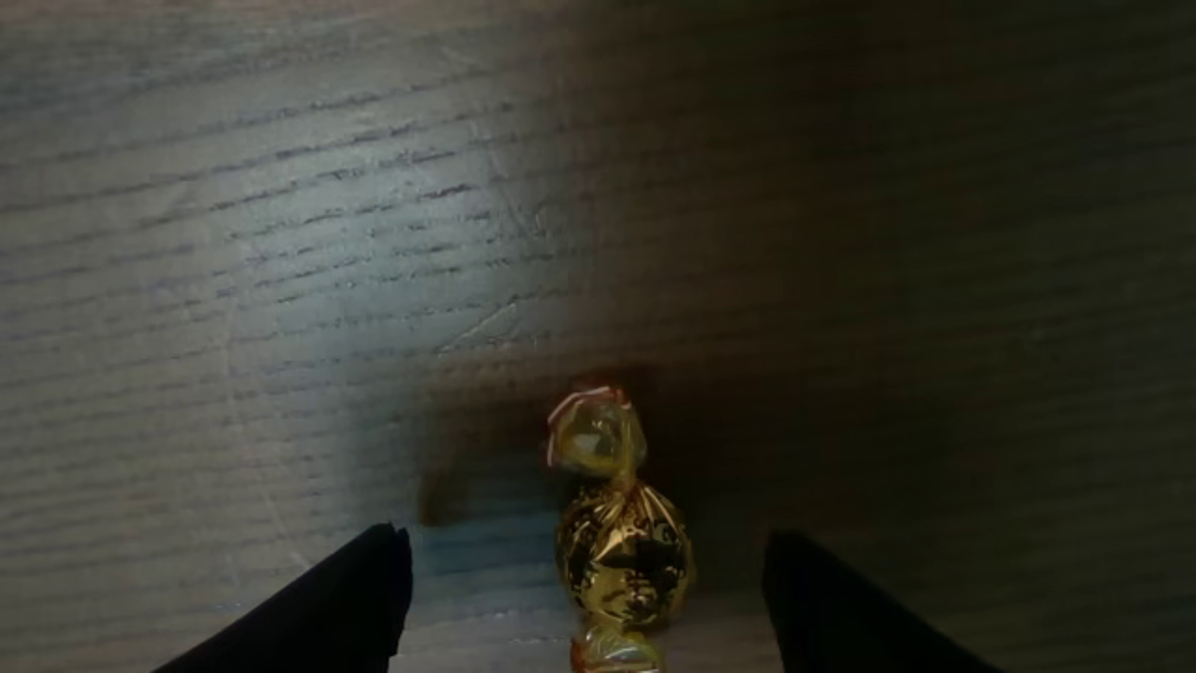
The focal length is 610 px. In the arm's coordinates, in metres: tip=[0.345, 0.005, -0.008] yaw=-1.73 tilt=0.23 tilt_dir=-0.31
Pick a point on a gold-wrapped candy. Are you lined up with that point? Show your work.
Gold-wrapped candy: at (621, 539)
Going straight down, the gripper lands at: (596, 530)
Error right in the image ≈ 0.004 m
Error up in the image ≈ 0.003 m
Image right, in the arm's axes = (cos(yaw), sin(yaw)) = (cos(-1.73), sin(-1.73)) = (-0.159, -0.987)
Image up, in the arm's axes = (-sin(yaw), cos(yaw)) = (0.987, -0.159)
Move = error right × image right + error up × image up = 0.004 × (-0.159, -0.987) + 0.003 × (0.987, -0.159) = (0.002, -0.004) m
Target = tip + move = (0.345, 0.005) + (0.002, -0.004) = (0.347, 0.001) m
Length of the move = √(0.002² + (-0.004)²) = 0.004 m
Lined up (within 0.02 m)? 0.004 < 0.02, so yes
